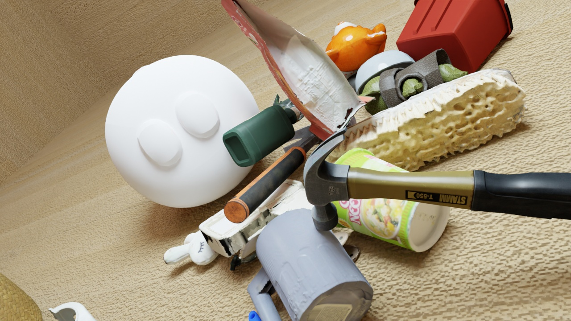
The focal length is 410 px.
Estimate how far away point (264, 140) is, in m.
0.609
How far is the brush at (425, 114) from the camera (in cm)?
52.3
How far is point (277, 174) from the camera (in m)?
0.585
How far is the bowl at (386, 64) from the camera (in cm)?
69.1
